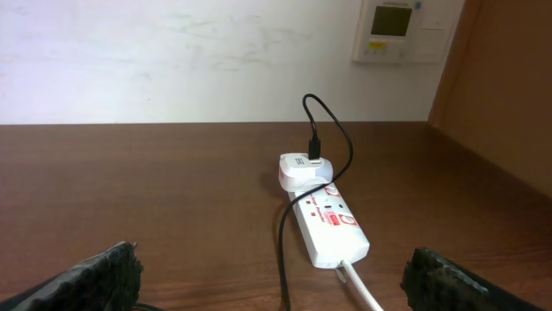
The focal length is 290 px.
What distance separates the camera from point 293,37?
56.1cm

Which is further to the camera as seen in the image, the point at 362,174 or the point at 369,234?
the point at 362,174

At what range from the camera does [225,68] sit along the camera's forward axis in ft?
1.850

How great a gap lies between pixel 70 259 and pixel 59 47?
1.291 ft

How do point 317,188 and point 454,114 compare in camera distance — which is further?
point 454,114

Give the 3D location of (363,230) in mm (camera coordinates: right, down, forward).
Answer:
(110, 94, 359)

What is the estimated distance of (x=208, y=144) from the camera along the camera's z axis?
527 millimetres

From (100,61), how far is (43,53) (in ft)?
0.292

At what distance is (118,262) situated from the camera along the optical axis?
82mm

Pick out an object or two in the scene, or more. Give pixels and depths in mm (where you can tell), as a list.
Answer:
- cable (281,253)
- wall thermostat (396,27): 576 mm
- socket (328,227): 321 mm

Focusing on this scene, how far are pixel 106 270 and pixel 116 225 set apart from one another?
299 millimetres

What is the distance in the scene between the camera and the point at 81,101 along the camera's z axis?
0.539m

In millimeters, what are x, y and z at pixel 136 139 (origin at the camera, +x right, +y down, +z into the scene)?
(-258, -29, 523)

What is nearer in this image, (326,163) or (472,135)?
(326,163)

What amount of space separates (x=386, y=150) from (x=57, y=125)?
0.644 m

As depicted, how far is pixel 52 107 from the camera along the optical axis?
53.4cm

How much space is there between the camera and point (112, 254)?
3.20 inches

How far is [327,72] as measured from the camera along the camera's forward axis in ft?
2.001
